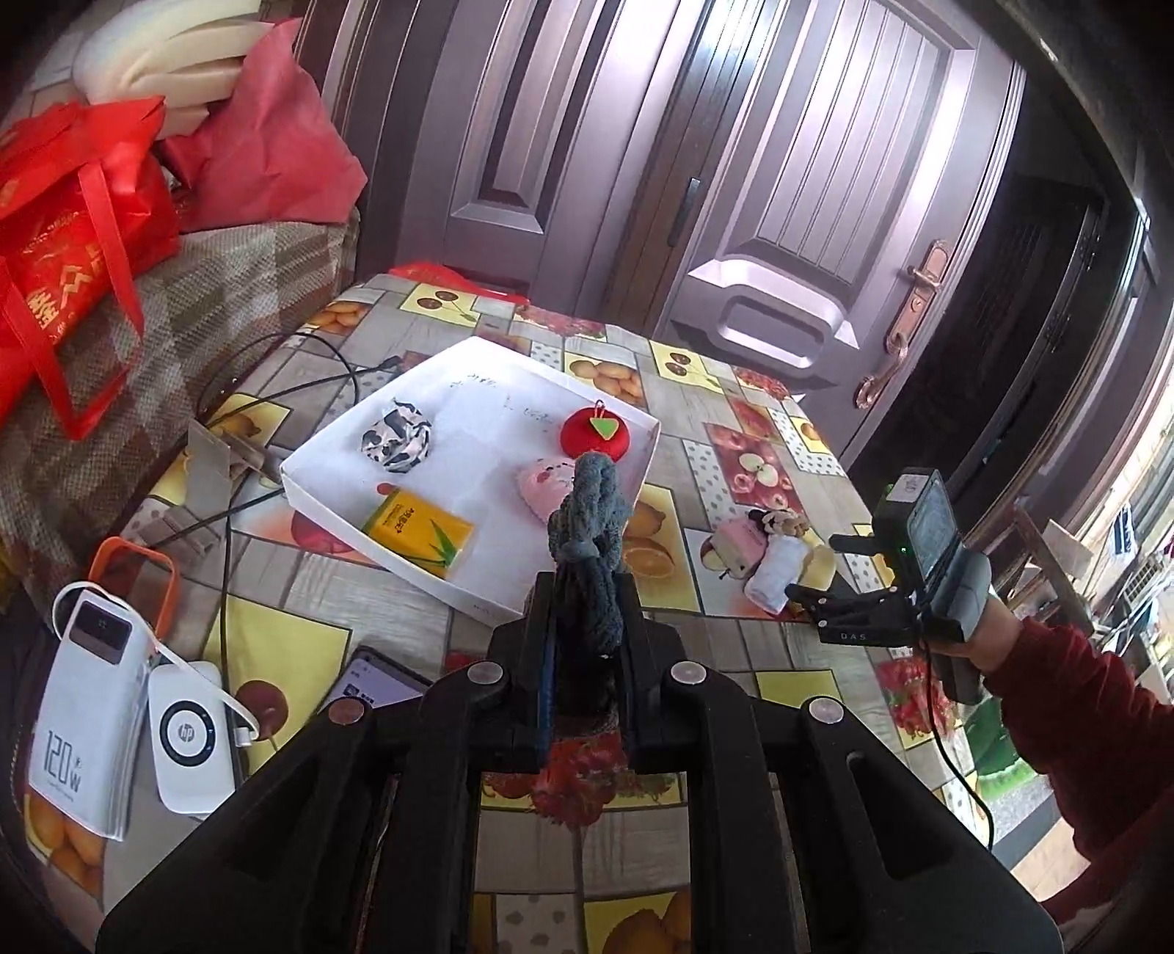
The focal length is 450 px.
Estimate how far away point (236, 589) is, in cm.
24.6
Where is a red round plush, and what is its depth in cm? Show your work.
Location: (580, 435)
Endpoints: (562, 428), (629, 432)
Span in the image = sqrt((629 - 562)^2 + (432 - 428)^2) = 67 px
Actual span ≈ 6.8 cm
Distance from the camera = focal length * actual span / span in the image = 450 * 6.8 / 67 = 45.7 cm
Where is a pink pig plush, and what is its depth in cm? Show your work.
Location: (544, 485)
Endpoints: (527, 504), (566, 457)
Span in the image = sqrt((566 - 527)^2 + (504 - 457)^2) = 61 px
Actual span ≈ 5.4 cm
Distance from the camera = focal length * actual span / span in the image = 450 * 5.4 / 61 = 39.8 cm
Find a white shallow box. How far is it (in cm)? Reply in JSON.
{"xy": [495, 405], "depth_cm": 49.4}
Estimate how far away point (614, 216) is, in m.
0.820
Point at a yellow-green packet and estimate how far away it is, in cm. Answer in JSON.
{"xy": [413, 528], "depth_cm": 30.6}
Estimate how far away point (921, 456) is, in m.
1.674
